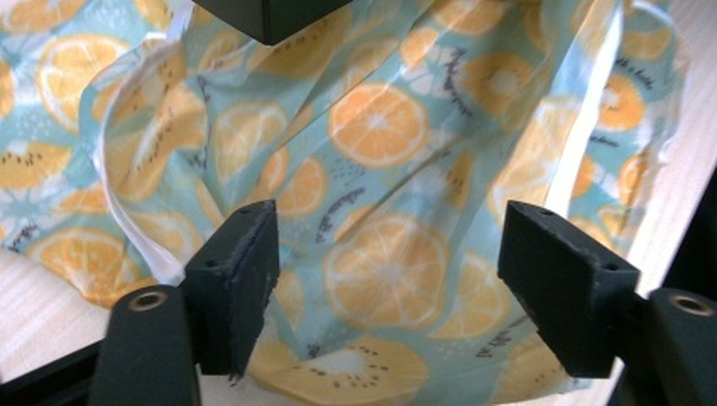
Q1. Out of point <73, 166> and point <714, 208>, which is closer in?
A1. Point <73, 166> is closest.

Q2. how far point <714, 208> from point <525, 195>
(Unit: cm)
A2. Best guess: 20.3 centimeters.

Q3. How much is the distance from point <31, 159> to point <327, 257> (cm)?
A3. My estimate is 13.8 centimeters.

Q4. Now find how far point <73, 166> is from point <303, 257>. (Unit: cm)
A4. roughly 11.4 centimeters

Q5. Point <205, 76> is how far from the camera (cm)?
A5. Looks like 18.1 centimeters.

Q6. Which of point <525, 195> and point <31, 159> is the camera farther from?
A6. That's point <31, 159>.

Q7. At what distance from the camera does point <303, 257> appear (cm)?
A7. About 16.5 centimeters from the camera.

